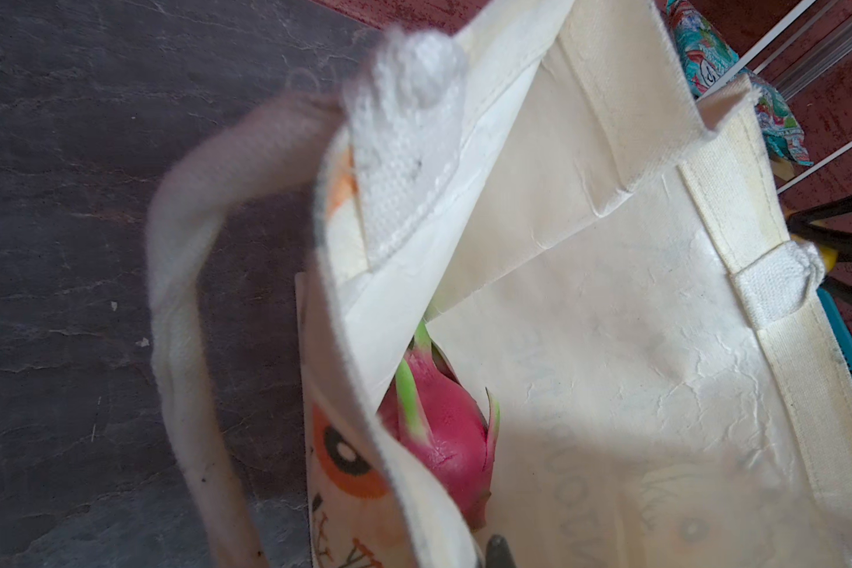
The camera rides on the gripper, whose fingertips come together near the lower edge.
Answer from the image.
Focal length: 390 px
L/R offset from the jaws to the pink dragon fruit at (445, 435) (cm; count left as positive): +1.5
fingertips to the pink dragon fruit at (445, 435) along approach axis (cm): 12.5
